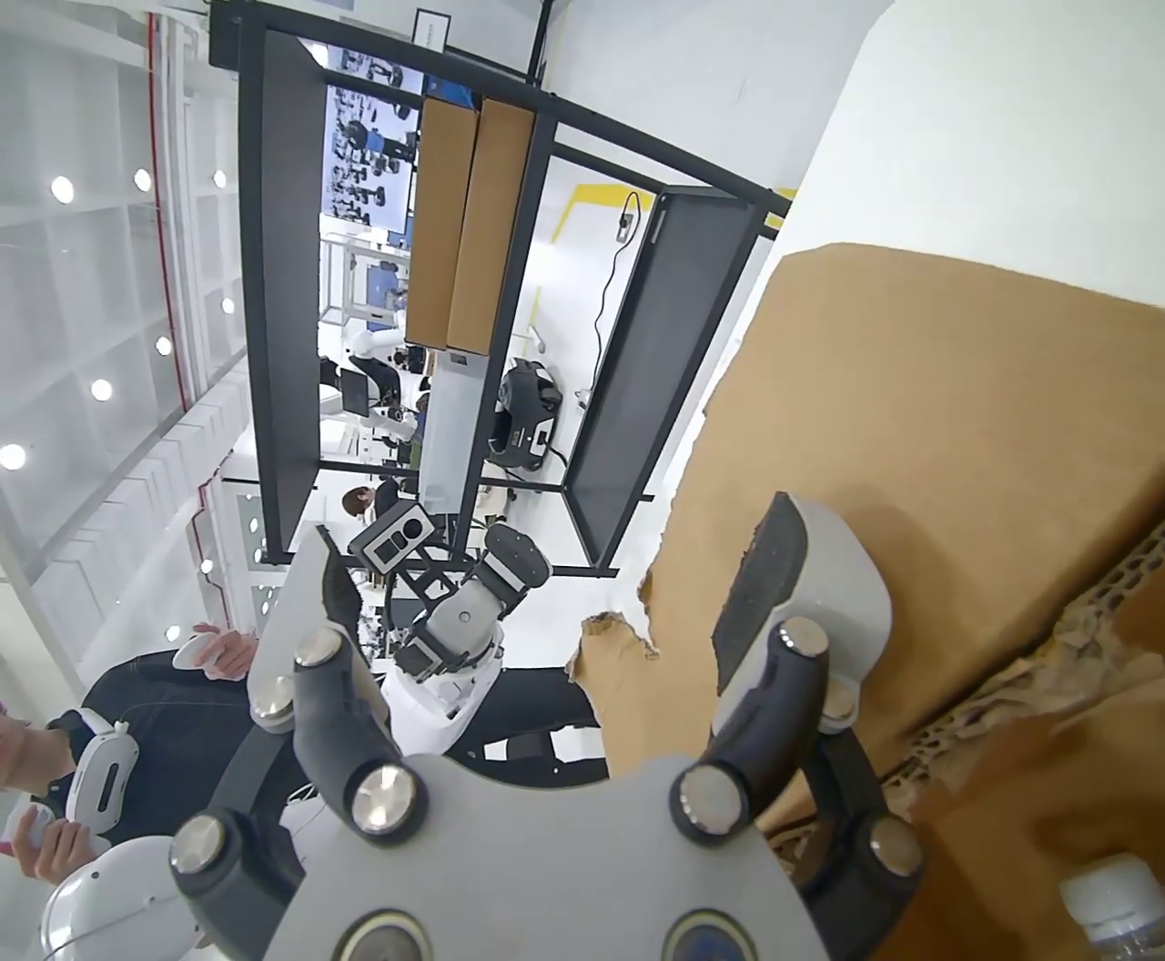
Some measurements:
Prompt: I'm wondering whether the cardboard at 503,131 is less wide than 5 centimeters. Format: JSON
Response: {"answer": false}

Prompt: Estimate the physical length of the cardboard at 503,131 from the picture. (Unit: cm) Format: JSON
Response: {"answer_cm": 29.8}

